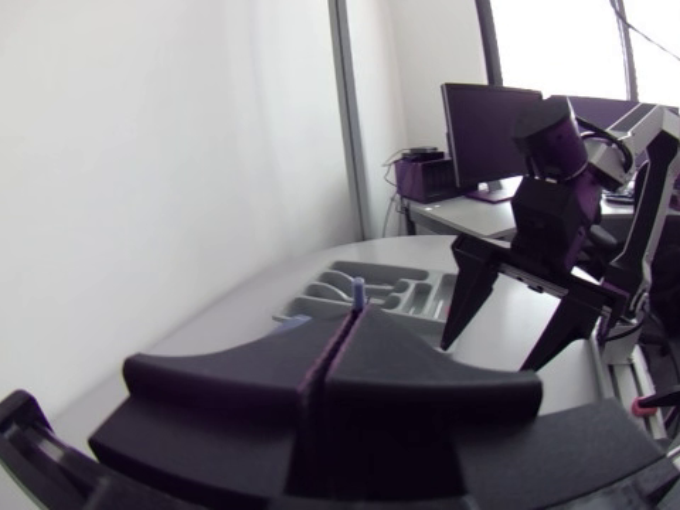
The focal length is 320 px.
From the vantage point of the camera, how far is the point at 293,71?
106.8cm

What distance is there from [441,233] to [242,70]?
3.386ft

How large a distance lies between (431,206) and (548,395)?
1.165 meters

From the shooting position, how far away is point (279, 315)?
63.9cm

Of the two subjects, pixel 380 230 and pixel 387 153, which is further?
pixel 387 153

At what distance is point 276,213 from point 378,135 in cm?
98.2

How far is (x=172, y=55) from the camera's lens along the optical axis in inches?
24.75

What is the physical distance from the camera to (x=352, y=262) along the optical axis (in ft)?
2.745

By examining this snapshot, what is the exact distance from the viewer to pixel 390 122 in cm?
191.2

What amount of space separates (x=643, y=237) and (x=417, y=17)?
2248mm

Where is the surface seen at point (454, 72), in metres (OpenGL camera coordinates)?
(0.781, 1.276, -1.890)

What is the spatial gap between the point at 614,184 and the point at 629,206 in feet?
4.419

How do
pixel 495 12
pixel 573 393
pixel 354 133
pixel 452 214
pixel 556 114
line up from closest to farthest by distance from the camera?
pixel 556 114 < pixel 573 393 < pixel 354 133 < pixel 452 214 < pixel 495 12

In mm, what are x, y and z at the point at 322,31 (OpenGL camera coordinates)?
(-103, 985, -1181)

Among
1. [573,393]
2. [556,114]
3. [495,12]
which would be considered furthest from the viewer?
[495,12]

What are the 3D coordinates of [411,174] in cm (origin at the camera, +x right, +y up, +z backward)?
(34.2, 38.5, -148.6)

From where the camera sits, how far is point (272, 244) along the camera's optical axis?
1074 mm

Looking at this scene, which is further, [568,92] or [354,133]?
[568,92]

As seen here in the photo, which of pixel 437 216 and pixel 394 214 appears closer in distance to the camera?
pixel 437 216

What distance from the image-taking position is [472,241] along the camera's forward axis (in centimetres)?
26.4

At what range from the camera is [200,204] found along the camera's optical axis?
0.803m

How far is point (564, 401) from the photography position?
1.153ft

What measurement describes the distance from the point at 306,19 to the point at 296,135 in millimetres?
534
